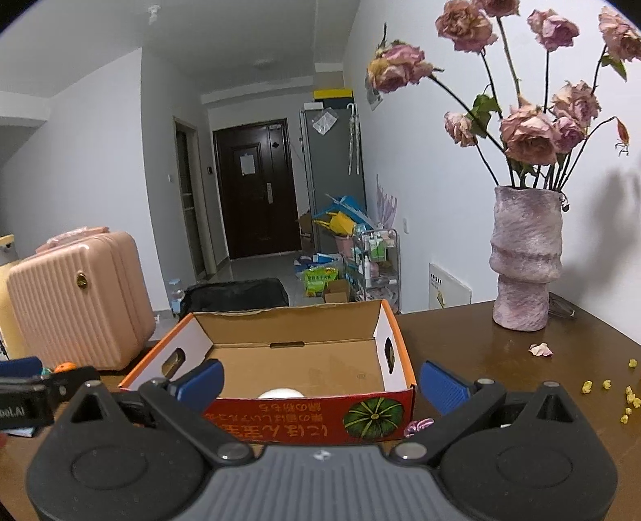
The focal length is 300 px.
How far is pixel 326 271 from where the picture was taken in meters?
2.694

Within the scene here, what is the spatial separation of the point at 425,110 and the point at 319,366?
1.294m

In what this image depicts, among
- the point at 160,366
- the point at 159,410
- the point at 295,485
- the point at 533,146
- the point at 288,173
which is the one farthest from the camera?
the point at 288,173

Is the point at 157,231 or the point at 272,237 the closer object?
the point at 157,231

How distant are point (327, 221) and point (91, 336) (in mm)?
2500

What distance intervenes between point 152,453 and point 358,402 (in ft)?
0.766

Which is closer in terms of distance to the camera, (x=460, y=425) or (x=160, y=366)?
(x=460, y=425)

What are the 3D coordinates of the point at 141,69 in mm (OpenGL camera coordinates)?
(-1675, 1866, -2085)

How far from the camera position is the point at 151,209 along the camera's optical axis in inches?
96.19

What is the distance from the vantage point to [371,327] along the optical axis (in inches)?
18.69

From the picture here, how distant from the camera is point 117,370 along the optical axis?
436mm

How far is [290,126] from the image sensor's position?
4.398m

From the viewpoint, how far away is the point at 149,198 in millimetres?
2404

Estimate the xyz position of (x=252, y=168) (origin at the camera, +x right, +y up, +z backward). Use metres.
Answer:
(-1.050, 1.443, -4.520)

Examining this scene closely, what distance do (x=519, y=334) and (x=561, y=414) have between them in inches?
18.09

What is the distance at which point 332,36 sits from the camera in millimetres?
2465

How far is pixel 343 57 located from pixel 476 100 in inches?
133.79

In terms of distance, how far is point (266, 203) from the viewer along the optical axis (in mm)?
4660

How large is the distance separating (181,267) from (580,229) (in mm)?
3324

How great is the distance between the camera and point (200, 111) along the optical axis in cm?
388.7

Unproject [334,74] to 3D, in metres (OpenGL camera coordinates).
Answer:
(0.168, 2.277, -3.202)

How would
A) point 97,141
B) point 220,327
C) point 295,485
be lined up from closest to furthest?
point 295,485
point 220,327
point 97,141
